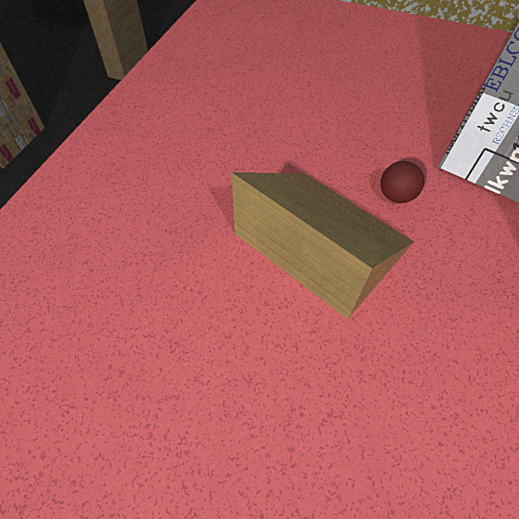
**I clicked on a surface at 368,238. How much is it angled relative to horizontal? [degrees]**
37

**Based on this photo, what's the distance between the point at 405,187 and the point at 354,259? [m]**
0.10

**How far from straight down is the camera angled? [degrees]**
33

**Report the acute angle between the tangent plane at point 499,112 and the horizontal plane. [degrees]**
64

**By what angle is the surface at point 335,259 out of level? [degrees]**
90

